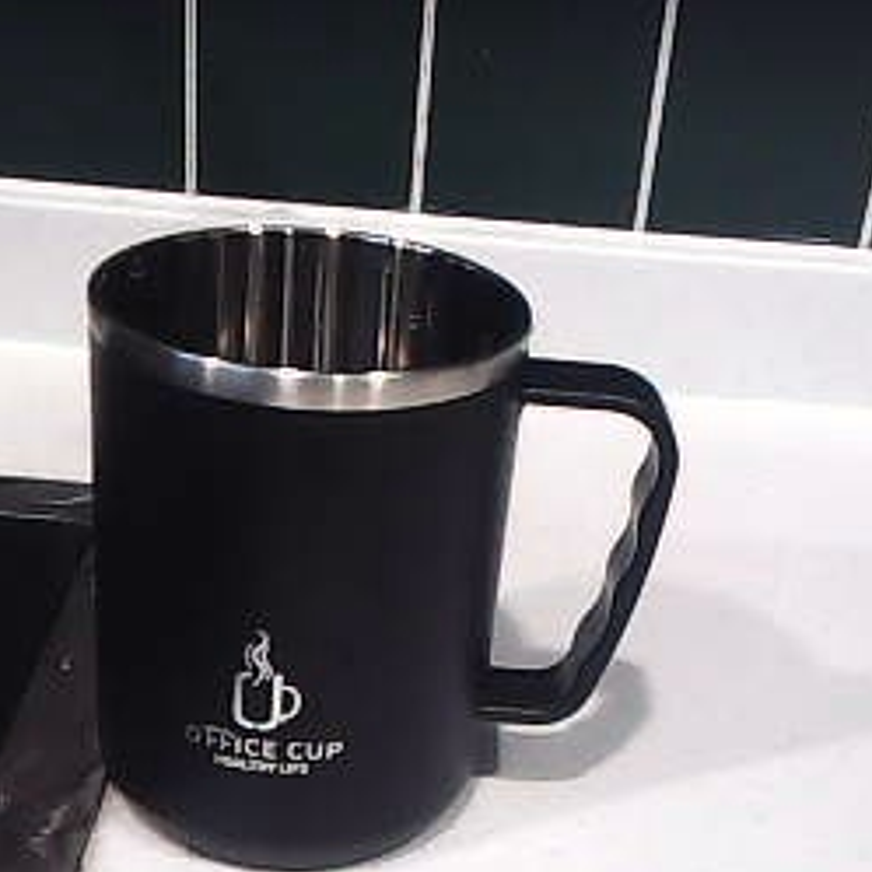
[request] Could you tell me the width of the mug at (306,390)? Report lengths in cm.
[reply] 11.2 centimeters.
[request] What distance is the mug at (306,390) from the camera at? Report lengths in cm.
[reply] 27.1 centimeters.
